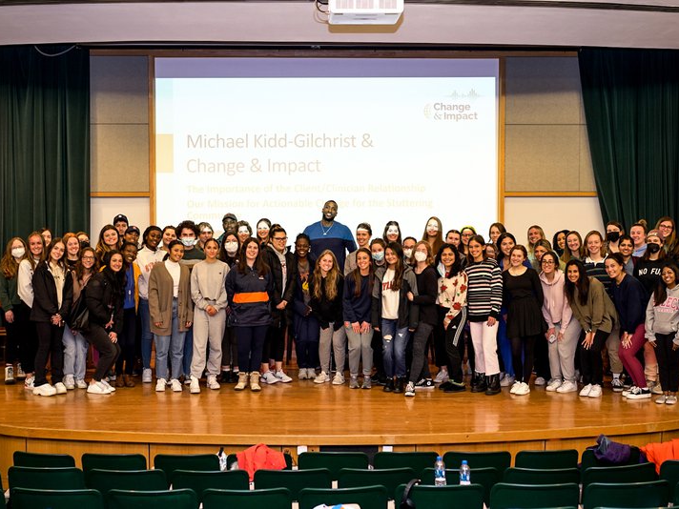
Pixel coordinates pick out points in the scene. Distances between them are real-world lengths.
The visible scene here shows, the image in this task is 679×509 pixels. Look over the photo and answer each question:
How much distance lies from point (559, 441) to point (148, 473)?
333 centimetres

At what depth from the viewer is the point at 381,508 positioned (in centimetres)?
416

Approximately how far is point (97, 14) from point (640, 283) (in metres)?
6.05

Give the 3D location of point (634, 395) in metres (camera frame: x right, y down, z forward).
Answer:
(2.68, 1.28, 7.54)

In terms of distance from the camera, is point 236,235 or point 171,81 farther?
point 171,81

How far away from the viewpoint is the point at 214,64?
34.3ft

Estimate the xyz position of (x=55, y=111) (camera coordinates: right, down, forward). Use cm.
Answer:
(-353, -179, 1028)

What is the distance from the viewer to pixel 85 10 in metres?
8.56

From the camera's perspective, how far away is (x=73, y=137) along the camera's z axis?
1025cm

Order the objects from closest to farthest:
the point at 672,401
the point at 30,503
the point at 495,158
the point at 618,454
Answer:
the point at 30,503 → the point at 618,454 → the point at 672,401 → the point at 495,158

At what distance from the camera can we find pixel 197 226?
8.54 metres

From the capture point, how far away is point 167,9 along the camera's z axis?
8.51m

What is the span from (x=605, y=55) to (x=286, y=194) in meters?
4.43

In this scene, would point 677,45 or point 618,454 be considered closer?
point 618,454

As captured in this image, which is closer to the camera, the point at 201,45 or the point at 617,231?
the point at 617,231

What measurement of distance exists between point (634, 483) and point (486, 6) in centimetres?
568

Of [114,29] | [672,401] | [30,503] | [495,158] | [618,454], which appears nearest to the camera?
[30,503]

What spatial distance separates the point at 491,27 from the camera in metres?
9.12

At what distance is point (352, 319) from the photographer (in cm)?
778

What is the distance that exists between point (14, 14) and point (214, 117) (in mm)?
2690

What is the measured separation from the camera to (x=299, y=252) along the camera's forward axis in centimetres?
812

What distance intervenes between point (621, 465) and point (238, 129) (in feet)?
21.7

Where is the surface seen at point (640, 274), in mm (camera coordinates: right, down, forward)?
(2797, 182, 7730)
